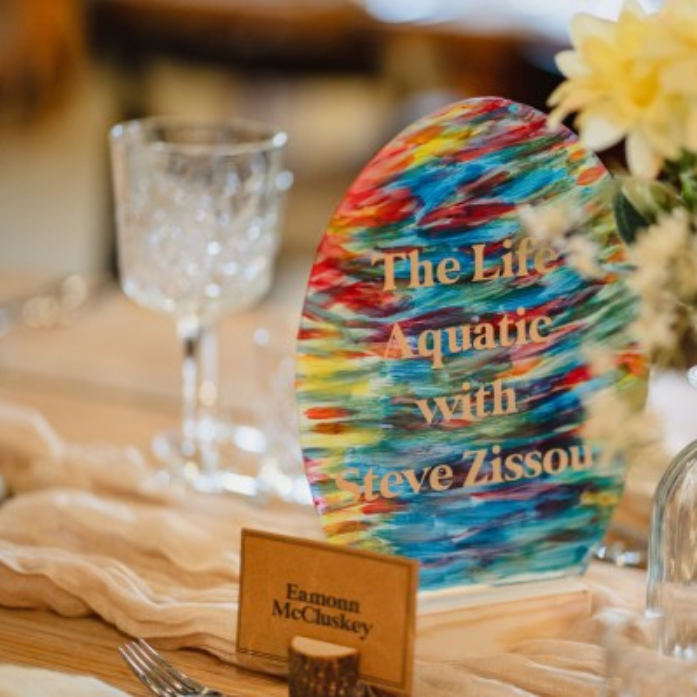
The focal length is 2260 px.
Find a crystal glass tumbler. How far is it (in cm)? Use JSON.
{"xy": [198, 250], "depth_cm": 103.8}
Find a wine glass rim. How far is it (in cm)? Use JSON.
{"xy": [208, 124], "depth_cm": 108.4}
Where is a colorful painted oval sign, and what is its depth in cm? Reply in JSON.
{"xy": [462, 353], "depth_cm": 86.4}
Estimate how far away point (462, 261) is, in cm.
85.8
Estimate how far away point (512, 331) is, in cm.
86.9
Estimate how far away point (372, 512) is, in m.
0.87
